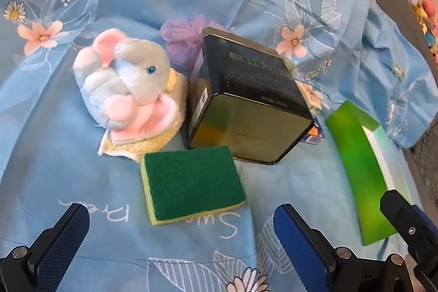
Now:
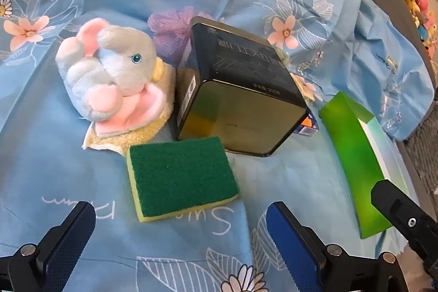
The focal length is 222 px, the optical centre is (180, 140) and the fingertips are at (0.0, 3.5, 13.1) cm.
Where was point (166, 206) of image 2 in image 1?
[177, 210]
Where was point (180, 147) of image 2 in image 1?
[192, 155]
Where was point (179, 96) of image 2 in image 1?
[191, 105]
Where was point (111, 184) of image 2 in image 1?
[125, 189]
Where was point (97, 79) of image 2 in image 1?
[114, 90]
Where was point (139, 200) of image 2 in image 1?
[152, 205]
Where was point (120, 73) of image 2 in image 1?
[136, 84]
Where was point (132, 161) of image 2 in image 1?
[146, 168]
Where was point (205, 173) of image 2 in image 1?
[215, 180]
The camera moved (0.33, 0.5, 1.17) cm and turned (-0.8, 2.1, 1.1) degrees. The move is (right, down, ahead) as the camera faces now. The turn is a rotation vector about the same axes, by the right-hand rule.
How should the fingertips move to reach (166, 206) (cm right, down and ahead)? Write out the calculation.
In image 1: (177, 210)
Lens distortion: small
Corrected for the turn = (177, 210) rotated by (0.8, -2.1, -1.1) degrees = (170, 207)
Shift in x = 170 - 166 = 4 px, too small to triangulate
Depth ≈ 16.7 cm
Right of the camera = (x - centre x) * depth / focal length = (166 - 180) * 16.7 / 222 = -1.1 cm
Down from the camera = (y - centre y) * depth / focal length = (206 - 140) * 16.7 / 222 = 5.0 cm
Offset = (right, down, depth) - fingertips = (-1.1, 5.0, 16.7) - (0.0, 3.5, 13.1) = (-1.1, 1.5, 3.6) cm
Is that point where the fingertips would close? no
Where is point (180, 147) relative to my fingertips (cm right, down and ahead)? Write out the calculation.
In image 1: (192, 155)
Lens distortion: small
Corrected for the turn = (192, 155) rotated by (0.8, -2.1, -1.1) degrees = (184, 152)
Shift in y = 152 - 147 = 5 px, too small to triangulate
Depth ≈ 19.4 cm
Right of the camera = (x - centre x) * depth / focal length = (180 - 180) * 19.4 / 222 = 0.0 cm
Down from the camera = (y - centre y) * depth / focal length = (147 - 140) * 19.4 / 222 = 0.6 cm
Offset = (right, down, depth) - fingertips = (0.0, 0.6, 19.4) - (0.0, 3.5, 13.1) = (0.0, -2.9, 6.3) cm
Is that point where the fingertips would close? no
